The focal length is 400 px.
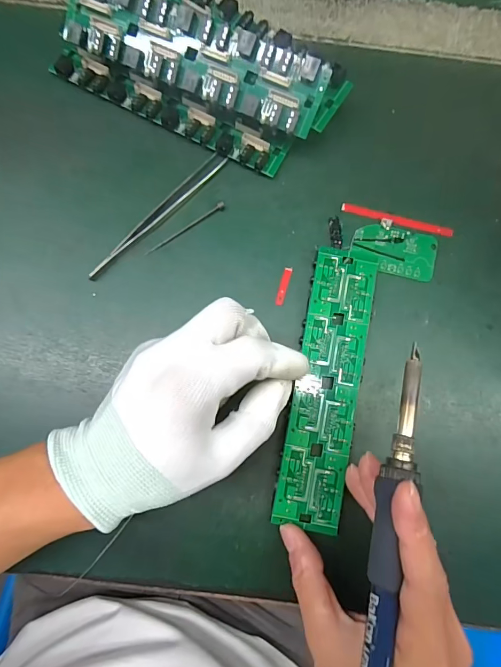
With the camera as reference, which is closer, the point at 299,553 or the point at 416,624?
the point at 416,624

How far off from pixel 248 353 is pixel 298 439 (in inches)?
3.51

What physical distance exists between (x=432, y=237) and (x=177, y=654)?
0.381 m

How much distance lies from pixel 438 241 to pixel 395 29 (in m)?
0.172

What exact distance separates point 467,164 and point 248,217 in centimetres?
16.9

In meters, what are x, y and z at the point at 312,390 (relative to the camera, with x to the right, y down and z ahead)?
(0.040, 0.037, 0.259)

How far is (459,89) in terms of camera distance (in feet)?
0.992

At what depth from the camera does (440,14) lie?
1.016 feet

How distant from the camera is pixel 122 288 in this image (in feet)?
0.900

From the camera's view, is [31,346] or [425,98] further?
[425,98]

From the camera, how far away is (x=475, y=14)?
0.311 metres

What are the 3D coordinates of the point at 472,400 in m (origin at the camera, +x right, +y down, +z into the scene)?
(0.151, 0.045, 0.270)

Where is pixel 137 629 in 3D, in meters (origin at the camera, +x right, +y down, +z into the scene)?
(-0.096, 0.249, 0.335)

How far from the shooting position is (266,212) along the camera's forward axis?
285 millimetres

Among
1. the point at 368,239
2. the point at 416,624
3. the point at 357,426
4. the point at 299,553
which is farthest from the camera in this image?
the point at 368,239

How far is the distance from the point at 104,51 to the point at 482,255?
29.8 centimetres

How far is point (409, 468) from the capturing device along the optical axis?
0.204 meters

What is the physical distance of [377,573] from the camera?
194mm

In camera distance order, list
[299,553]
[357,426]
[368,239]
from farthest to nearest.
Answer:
[368,239]
[357,426]
[299,553]

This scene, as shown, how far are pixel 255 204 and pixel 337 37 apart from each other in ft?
0.493

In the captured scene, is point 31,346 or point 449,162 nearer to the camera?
point 31,346

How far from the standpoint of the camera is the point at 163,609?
1.193 ft

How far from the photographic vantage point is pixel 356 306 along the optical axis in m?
0.268
